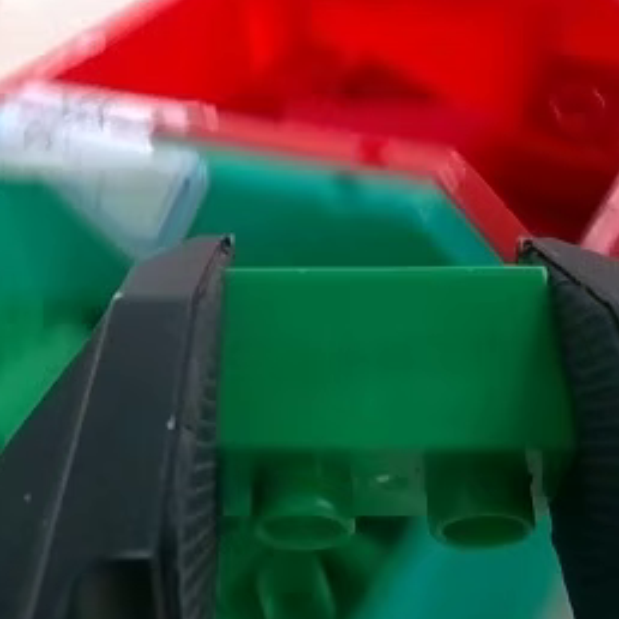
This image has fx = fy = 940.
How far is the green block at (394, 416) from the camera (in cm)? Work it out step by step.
Physical size ≈ 2.4 cm
Edges: (393, 270), (396, 515)
Apparent size = sqrt((396 - 393)^2 + (515 - 270)^2) = 245 px
Distance from the camera = focal length * physical size / apparent size = 940 * 2.4 / 245 = 9.2 cm
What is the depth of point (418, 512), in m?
0.09
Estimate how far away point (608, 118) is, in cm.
26.3
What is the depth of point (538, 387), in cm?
8.6
